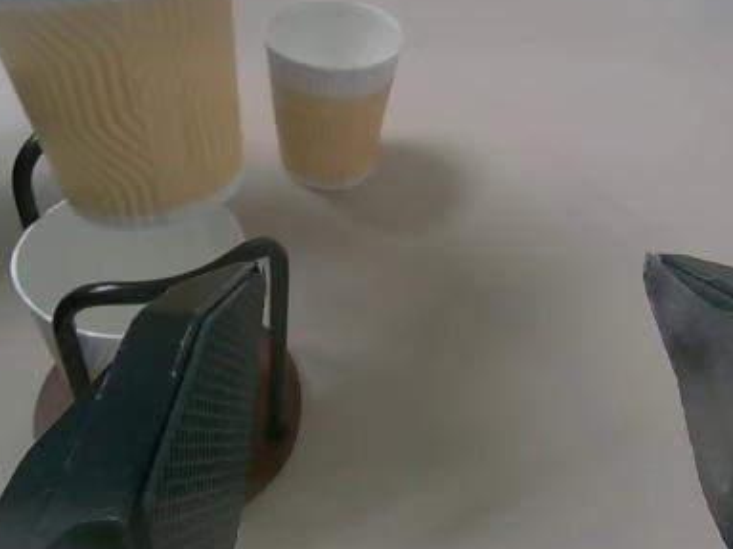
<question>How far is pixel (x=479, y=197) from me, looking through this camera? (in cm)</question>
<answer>43.7cm</answer>
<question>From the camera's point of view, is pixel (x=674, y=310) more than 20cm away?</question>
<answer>no</answer>
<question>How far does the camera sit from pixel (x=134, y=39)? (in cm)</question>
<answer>20.3cm</answer>
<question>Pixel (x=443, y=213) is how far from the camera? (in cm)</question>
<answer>42.4cm</answer>
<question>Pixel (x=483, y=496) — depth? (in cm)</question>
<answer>30.3cm</answer>
